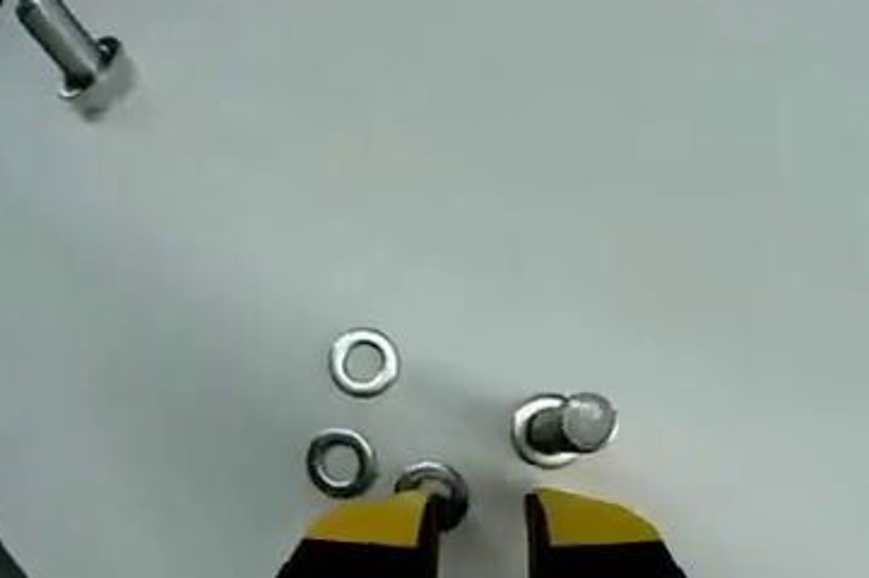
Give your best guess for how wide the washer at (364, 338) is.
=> I'd say 1.9 cm.
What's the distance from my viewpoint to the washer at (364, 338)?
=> The camera is 14.1 cm from the washer at (364, 338).
